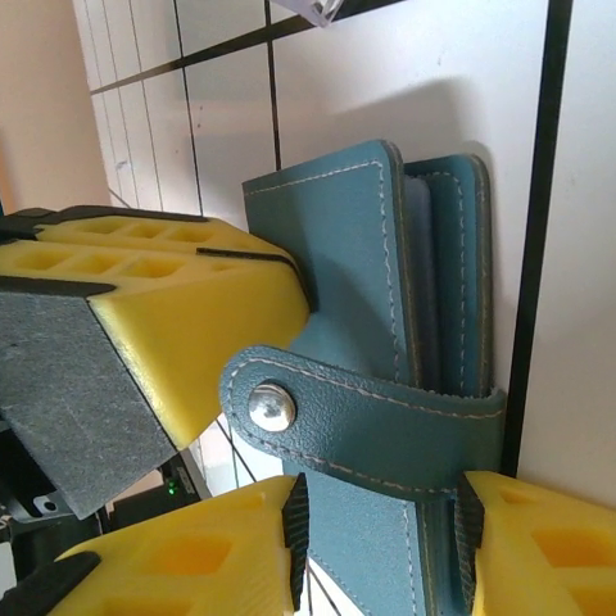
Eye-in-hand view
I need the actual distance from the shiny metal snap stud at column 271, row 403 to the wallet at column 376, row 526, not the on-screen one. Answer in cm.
The distance is about 3.7 centimeters.

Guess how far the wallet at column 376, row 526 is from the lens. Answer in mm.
Somewhere near 105 millimeters.

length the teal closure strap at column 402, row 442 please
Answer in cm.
It measures roughly 5.1 centimeters.

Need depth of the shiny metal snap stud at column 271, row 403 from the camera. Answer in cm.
Close to 9.0 centimeters.

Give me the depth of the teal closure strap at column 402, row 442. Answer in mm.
Approximately 87 millimeters.

